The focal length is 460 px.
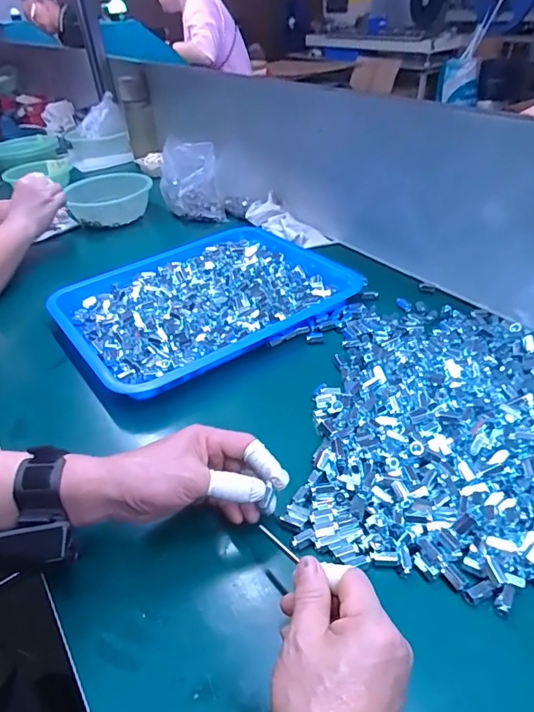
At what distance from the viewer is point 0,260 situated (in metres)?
0.74

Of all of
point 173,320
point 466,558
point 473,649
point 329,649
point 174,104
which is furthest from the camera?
point 174,104

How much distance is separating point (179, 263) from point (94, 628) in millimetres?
541

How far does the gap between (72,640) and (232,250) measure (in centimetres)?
58.7

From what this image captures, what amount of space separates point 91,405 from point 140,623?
0.63m

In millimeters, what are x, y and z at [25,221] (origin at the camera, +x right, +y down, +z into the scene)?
(-412, -223, 784)

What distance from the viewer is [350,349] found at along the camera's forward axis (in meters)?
0.58

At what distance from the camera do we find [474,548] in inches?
13.95

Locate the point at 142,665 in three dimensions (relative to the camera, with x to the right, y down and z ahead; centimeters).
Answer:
(-9.0, 22.5, 30.3)

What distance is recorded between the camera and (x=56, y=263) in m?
0.94

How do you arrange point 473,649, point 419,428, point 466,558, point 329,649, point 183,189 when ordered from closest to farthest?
1. point 329,649
2. point 473,649
3. point 466,558
4. point 419,428
5. point 183,189

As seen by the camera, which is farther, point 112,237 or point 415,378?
point 112,237

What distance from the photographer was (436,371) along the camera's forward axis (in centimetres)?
49.5

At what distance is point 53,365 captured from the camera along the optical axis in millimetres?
821

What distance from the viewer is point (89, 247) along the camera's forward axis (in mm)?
942

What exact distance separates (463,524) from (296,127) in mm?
721

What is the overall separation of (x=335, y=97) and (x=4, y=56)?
6.542 ft

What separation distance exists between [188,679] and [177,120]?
1256 mm

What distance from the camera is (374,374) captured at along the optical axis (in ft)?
1.70

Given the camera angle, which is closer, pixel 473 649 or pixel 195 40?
pixel 473 649

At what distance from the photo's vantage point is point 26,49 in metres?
1.95

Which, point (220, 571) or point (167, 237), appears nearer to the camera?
point (220, 571)

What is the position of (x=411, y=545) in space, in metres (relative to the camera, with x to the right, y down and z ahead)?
(0.116, 0.155, 0.361)
